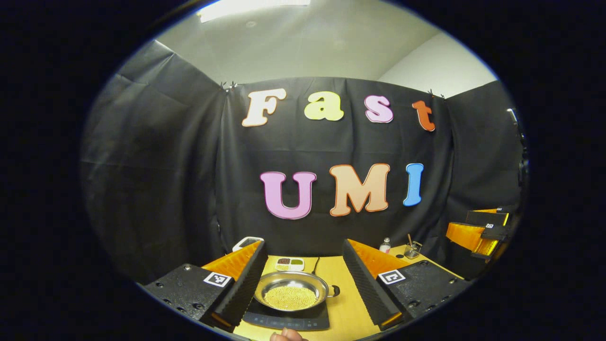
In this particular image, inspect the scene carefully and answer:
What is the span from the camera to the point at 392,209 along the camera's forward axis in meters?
0.754

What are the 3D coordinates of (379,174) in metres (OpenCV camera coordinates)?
(0.412, 0.004, 0.741)

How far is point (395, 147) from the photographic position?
74.4cm

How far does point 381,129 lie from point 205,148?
1.030 meters

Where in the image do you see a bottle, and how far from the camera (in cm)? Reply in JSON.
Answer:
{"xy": [385, 245], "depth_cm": 62.0}

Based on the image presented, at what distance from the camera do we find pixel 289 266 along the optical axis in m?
0.665

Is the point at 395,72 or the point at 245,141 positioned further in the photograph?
the point at 395,72

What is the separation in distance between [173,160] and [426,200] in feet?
4.833

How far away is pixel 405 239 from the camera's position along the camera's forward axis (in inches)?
29.60

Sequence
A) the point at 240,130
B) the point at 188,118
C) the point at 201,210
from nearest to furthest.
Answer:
1. the point at 188,118
2. the point at 201,210
3. the point at 240,130

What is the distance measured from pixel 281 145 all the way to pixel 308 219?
0.474 meters

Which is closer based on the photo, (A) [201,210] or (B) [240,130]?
(A) [201,210]

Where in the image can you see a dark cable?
[314,272]

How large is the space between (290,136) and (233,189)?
1.570 ft

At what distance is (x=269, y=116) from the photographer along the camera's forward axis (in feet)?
2.644

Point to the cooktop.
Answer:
(283, 321)

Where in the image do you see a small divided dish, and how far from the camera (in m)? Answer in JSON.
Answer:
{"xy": [290, 264], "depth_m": 0.689}

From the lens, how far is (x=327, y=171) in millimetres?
770

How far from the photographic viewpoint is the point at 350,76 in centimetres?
114.9

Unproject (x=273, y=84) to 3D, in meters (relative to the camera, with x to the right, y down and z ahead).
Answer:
(-0.198, -0.668, 0.821)

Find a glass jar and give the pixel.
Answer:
[413, 249]

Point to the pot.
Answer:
[291, 296]

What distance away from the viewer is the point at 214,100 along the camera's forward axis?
30.43 inches
